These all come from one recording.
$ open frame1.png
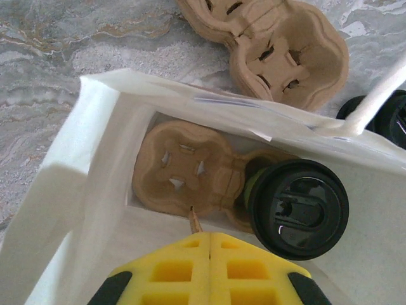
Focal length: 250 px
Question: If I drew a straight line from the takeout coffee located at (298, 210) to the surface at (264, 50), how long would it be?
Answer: 18.1 cm

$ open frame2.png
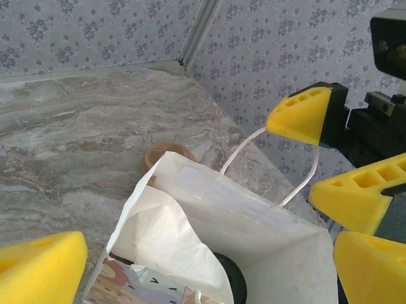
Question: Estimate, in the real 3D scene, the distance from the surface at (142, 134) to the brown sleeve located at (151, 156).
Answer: 13.9 cm

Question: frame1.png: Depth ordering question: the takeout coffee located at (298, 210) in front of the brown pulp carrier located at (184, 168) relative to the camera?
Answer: yep

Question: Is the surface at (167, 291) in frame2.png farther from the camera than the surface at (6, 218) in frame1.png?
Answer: nope

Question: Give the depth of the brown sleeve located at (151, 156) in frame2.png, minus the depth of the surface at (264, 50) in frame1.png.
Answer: 20.5 cm

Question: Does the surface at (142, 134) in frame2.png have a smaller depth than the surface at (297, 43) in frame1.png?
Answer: nope

